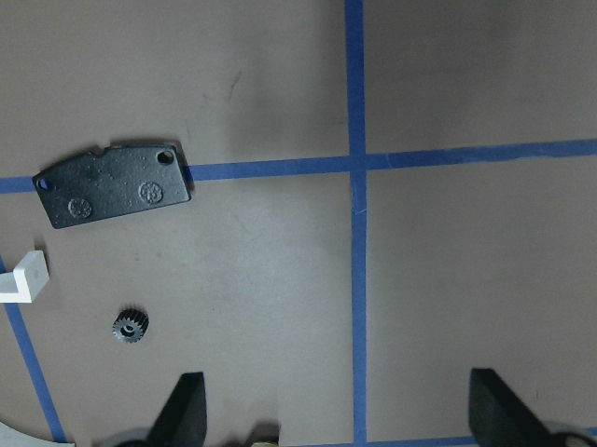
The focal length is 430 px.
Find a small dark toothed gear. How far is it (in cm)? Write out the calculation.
Pixel: (129, 328)
Endpoints: (120, 341), (140, 311)
Size in pixels = sqrt((140 - 120)^2 + (341 - 311)^2) = 36 px
Actual size ≈ 2.4 cm
Distance from the camera = focal length * actual size / size in pixels = 430 * 2.4 / 36 = 28.7 cm
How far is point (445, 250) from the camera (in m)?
0.29
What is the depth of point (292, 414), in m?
0.34
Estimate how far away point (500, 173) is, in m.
0.27
